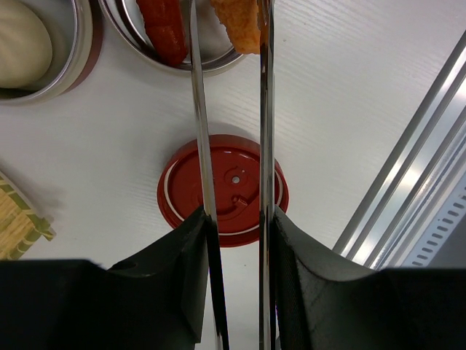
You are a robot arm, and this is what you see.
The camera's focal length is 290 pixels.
Operator: Distance between end-effector fingertips and the red lid at pixel x=235, y=153? No need to be exact.
Robot: 96 mm.
Operator: State whether the white round bun at pixel x=25, y=39 appears left or right of the gripper.
Robot: Left.
Operator: how far do the fingers have to go forward to get to the white round bun at pixel x=25, y=39
No need to be exact.
Robot: 102 mm.
